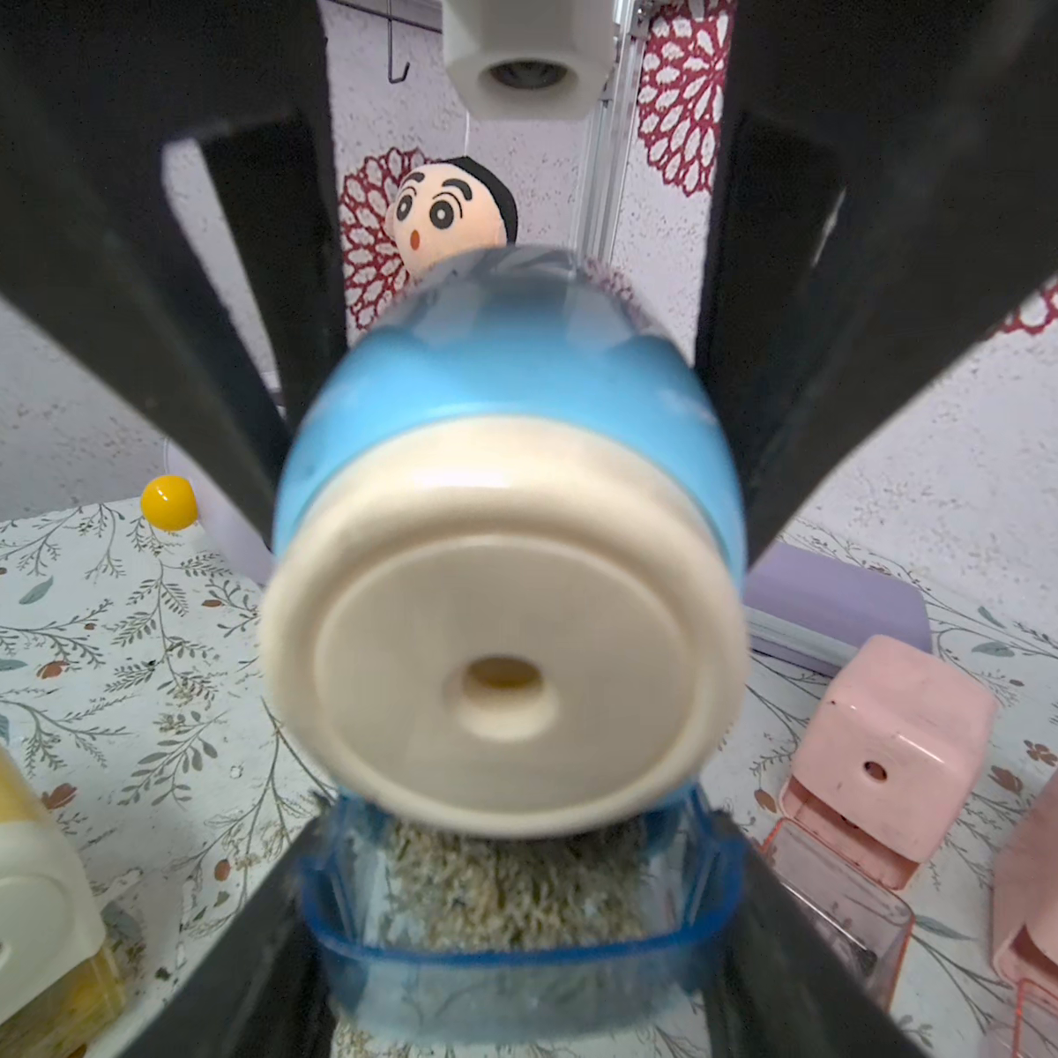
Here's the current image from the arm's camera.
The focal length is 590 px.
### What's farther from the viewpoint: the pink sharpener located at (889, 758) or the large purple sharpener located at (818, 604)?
Between the large purple sharpener located at (818, 604) and the pink sharpener located at (889, 758), the one that lies farther from the camera is the large purple sharpener.

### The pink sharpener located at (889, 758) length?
The overall length of the pink sharpener located at (889, 758) works out to 9.2 centimetres.

